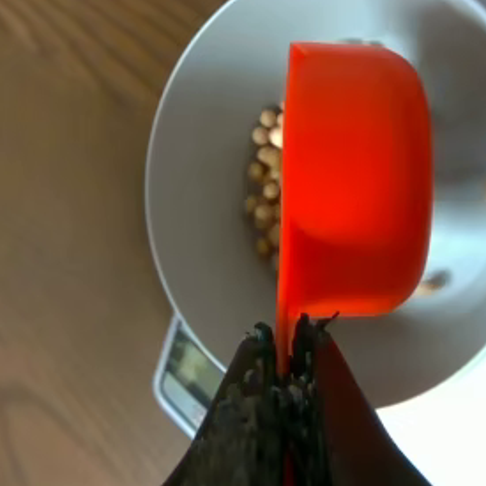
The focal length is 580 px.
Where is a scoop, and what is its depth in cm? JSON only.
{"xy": [356, 214], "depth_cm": 9.6}
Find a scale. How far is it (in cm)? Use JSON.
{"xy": [481, 432], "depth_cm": 18.1}
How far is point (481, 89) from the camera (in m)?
0.160
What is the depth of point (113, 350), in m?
0.315
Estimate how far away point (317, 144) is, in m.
0.097
